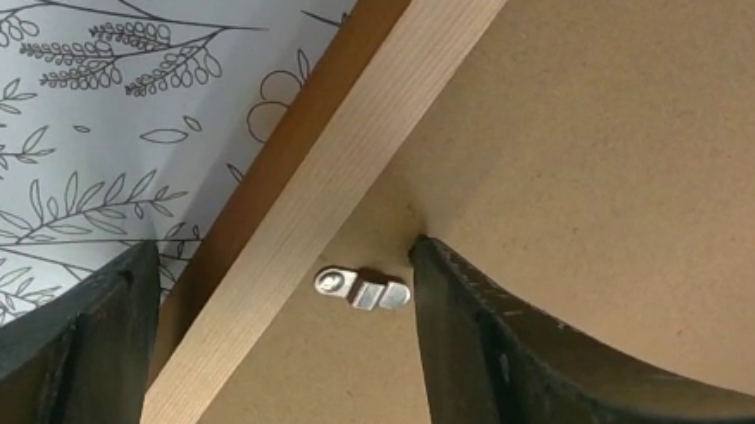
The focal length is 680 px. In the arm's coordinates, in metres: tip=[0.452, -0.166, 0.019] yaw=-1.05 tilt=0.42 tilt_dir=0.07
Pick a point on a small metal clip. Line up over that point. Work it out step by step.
Small metal clip: pixel (369, 290)
Where the gripper would land: (283, 261)
Gap right in the picture: about 0.019 m
Gap up in the picture: about -0.007 m
Picture right, in the arm's axes = (cos(yaw), sin(yaw)) = (cos(-1.05), sin(-1.05)) = (0.498, -0.867)
Picture up, in the arm's axes = (-sin(yaw), cos(yaw)) = (0.867, 0.498)
Move = gap right * picture right + gap up * picture up = 0.019 * (0.498, -0.867) + (-0.007) * (0.867, 0.498) = (0.003, -0.020) m
Goal = tip + move = (0.452, -0.166) + (0.003, -0.020) = (0.455, -0.186) m
Distance to move = sqrt(0.003^2 + (-0.020)^2) = 0.02022 m
Lined up to begin with (within 0.02 m)? 0.02022 >= 0.02, so no
